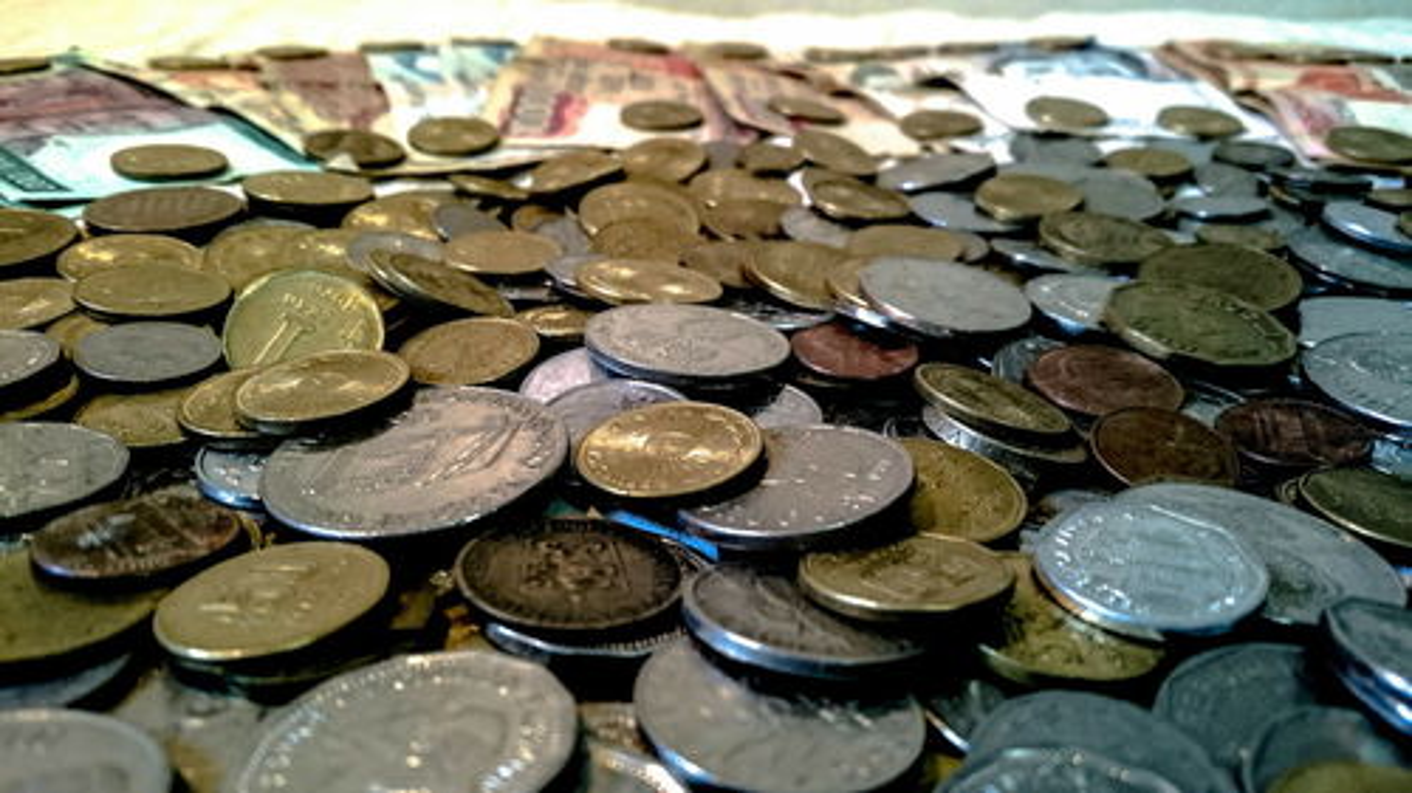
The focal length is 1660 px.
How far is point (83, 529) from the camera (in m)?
0.164
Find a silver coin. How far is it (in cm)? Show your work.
Pixel: (416, 467)
Edges: (264, 500), (566, 433)
Span in pixels = sqrt((566 - 264)^2 + (500 - 433)^2) = 309 px
Real span ≈ 3.3 cm
Depth = focal length * real span / span in pixels = 1660 * 3.3 / 309 = 17.7 cm
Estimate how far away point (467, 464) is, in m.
0.176
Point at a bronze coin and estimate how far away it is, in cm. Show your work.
Pixel: (134, 537)
Edges: (29, 554), (241, 520)
Span in pixels = sqrt((241 - 29)^2 + (554 - 520)^2) = 215 px
Real span ≈ 2.1 cm
Depth = focal length * real span / span in pixels = 1660 * 2.1 / 215 = 16.2 cm
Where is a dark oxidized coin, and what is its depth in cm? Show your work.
Pixel: (569, 577)
Edges: (456, 571), (679, 579)
Span in pixels = sqrt((679 - 456)^2 + (579 - 571)^2) = 223 px
Real span ≈ 2.2 cm
Depth = focal length * real span / span in pixels = 1660 * 2.2 / 223 = 16.4 cm
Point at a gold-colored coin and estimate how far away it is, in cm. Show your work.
Pixel: (272, 602)
Edges: (153, 630), (388, 571)
Span in pixels = sqrt((388 - 153)^2 + (630 - 571)^2) = 242 px
Real span ≈ 2.3 cm
Depth = focal length * real span / span in pixels = 1660 * 2.3 / 242 = 15.8 cm
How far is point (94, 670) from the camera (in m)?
0.153
